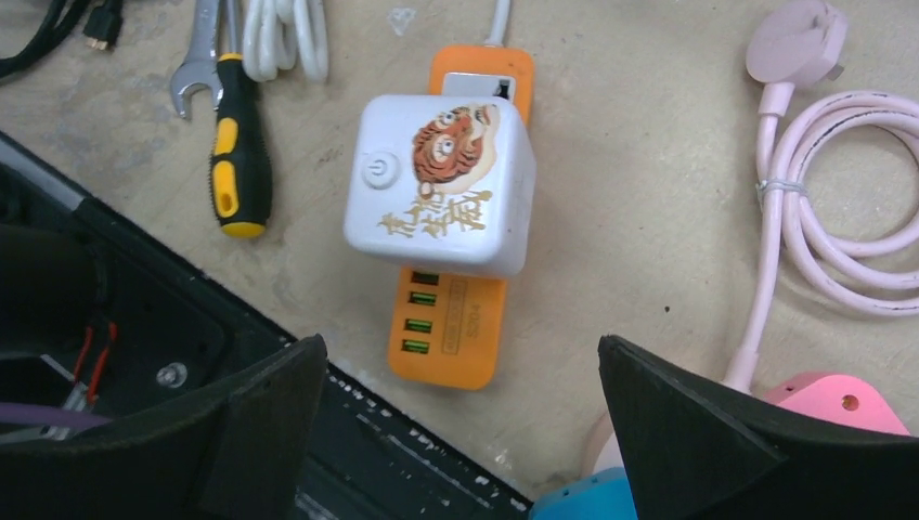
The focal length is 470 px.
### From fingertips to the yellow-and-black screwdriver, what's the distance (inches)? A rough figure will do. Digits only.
6

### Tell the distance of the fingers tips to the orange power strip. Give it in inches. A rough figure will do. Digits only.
2

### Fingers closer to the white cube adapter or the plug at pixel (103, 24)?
white cube adapter

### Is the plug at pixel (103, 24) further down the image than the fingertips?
no

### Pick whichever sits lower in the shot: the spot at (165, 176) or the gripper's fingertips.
the gripper's fingertips

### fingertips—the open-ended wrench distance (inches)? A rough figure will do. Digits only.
9

